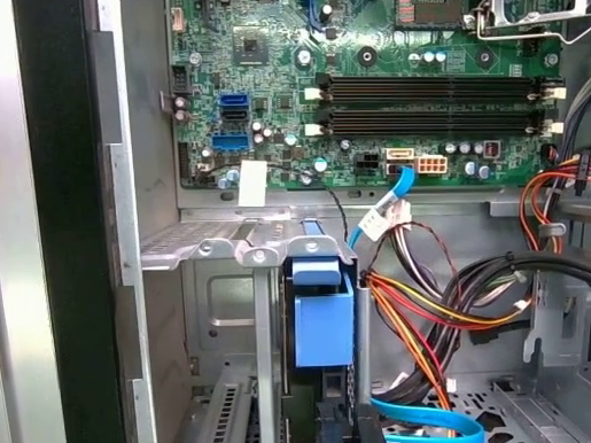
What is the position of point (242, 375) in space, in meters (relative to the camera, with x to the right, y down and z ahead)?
(-0.037, 0.109, 0.316)

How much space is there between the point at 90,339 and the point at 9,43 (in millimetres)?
88

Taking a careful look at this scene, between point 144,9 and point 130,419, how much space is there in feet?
0.664

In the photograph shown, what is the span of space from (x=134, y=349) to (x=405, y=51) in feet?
0.772

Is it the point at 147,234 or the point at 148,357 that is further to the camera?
the point at 147,234

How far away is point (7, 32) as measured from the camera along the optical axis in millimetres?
133

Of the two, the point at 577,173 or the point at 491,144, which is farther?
the point at 491,144

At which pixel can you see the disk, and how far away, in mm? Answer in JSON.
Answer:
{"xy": [325, 318], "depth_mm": 159}

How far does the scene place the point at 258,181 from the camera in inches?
9.25

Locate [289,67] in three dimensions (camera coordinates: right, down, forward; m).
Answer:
(-0.003, -0.095, 0.285)

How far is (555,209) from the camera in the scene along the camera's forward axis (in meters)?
0.282

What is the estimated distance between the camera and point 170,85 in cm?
28.1

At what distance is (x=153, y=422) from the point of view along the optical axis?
153 millimetres

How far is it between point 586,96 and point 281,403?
0.263 m

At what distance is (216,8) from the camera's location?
11.05 inches

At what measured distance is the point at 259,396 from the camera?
0.166 m

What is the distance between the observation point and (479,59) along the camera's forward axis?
286 millimetres

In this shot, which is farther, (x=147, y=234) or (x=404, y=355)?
(x=404, y=355)
